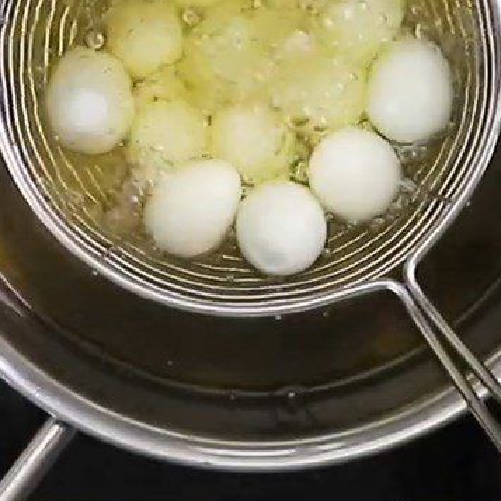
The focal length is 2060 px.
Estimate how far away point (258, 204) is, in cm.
57.7
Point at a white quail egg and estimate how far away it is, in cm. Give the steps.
Position in the image: (89, 100)
Edges: (84, 48), (94, 152)
Apparent size = sqrt((94 - 84)^2 + (152 - 48)^2) = 104 px
Actual size ≈ 2.9 cm
Distance = focal length * actual size / apparent size = 2060 * 2.9 / 104 = 57.4 cm
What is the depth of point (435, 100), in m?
0.581
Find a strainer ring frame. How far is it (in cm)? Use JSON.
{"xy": [274, 286], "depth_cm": 58.0}
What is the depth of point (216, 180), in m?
0.577
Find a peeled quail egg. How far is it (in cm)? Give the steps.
Position in the image: (232, 52)
Edges: (197, 94), (268, 9)
Apparent size = sqrt((268 - 197)^2 + (94 - 9)^2) = 111 px
Actual size ≈ 3.2 cm
Distance = focal length * actual size / apparent size = 2060 * 3.2 / 111 = 59.4 cm
